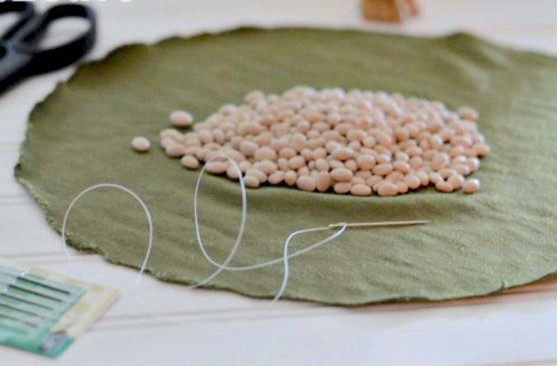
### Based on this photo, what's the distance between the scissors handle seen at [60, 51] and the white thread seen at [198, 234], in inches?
7.2 inches.

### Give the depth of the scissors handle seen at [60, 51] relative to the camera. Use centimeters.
74.2 centimeters.

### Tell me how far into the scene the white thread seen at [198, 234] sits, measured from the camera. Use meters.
0.610 meters.

